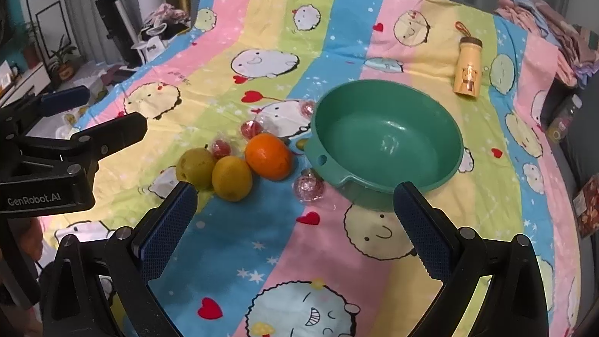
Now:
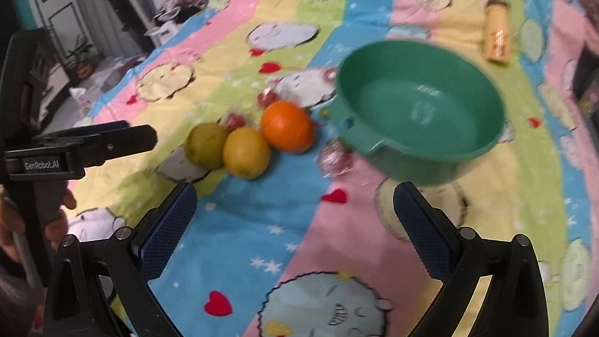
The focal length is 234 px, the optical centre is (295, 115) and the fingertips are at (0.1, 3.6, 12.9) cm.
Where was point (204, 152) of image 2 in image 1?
[195, 175]
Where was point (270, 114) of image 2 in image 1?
[253, 146]
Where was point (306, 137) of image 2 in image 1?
[284, 167]
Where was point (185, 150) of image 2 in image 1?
[177, 172]
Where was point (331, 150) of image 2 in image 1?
[306, 180]
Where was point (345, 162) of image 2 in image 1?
[318, 190]
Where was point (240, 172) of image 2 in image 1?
[227, 195]
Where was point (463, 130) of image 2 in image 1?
[425, 163]
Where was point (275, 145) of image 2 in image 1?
[257, 172]
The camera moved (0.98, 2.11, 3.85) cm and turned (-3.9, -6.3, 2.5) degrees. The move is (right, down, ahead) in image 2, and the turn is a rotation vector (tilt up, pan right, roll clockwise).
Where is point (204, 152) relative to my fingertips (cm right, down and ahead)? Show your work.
In image 1: (195, 175)
Lens distortion: too large to triangulate
Depth by eye ≈ 24.7 cm
Right of the camera ≈ -10.2 cm
Down from the camera ≈ 4.2 cm
Offset = (right, down, depth) - fingertips = (-10.2, 4.2, 24.7) - (0.1, 3.6, 12.9) = (-10.3, 0.6, 11.8) cm
Between the fingers? no
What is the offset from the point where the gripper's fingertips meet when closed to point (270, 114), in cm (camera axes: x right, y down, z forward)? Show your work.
In image 1: (253, 146)
Lens distortion: small
Corrected for the turn = (253, 146) rotated by (3.9, 6.3, -2.5) degrees = (280, 131)
Disparity in y = 131 - 114 = 17 px
Pixels from centre = 131 - 115 = 16 px
Depth = (focal length * move down - pixels from centre * move ahead) / disparity = (234 * 2.11 - 16 * 3.85) / 17 = (493.74 - 61.6) / 17 = 432.14 / 17 = 25.4 cm
Right of the camera = (x - centre x) * depth / focal length = (270 - 295) * 25.4 / 234 = -2.7 cm
Down from the camera = (y - centre y) * depth / focal length = (114 - 115) * 25.4 / 234 = -0.1 cm
Offset = (right, down, depth) - fingertips = (-2.7, -0.1, 25.4) - (0.1, 3.6, 12.9) = (-2.8, -3.7, 12.5) cm
Between the fingers? no
